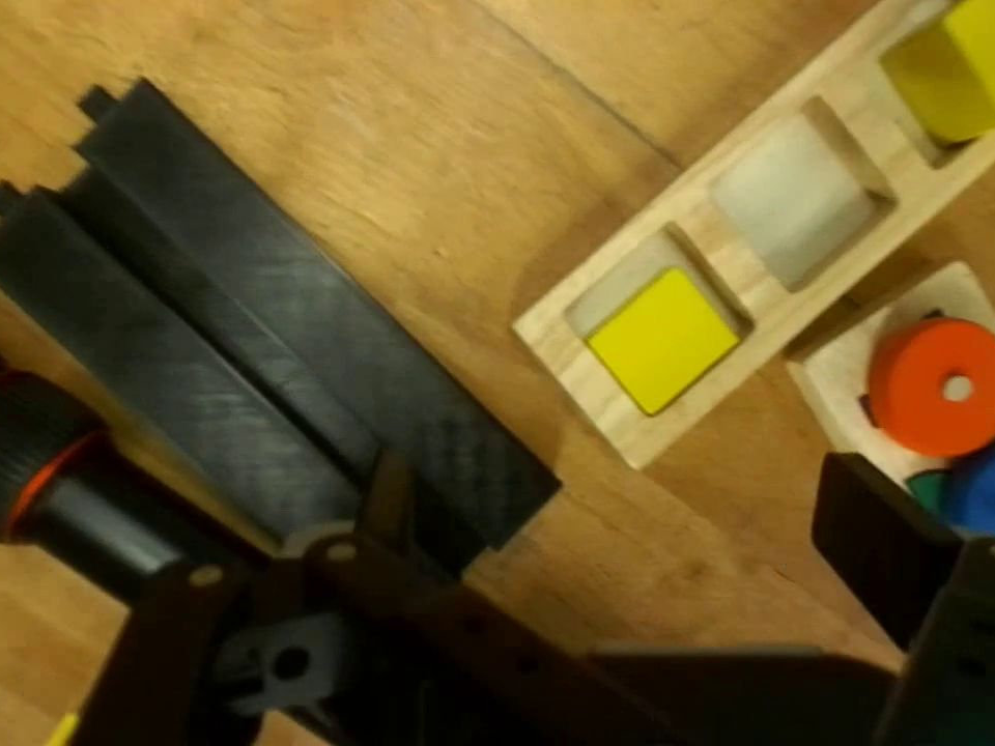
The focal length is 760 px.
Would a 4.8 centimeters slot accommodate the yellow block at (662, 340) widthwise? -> yes
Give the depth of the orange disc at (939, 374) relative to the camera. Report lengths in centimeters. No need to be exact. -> roughly 20 centimeters
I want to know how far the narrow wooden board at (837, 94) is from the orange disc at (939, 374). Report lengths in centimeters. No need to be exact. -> roughly 8 centimeters
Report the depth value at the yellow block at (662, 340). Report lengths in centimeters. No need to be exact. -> roughly 21 centimeters
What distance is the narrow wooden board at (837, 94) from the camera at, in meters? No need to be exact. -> roughly 0.20 meters
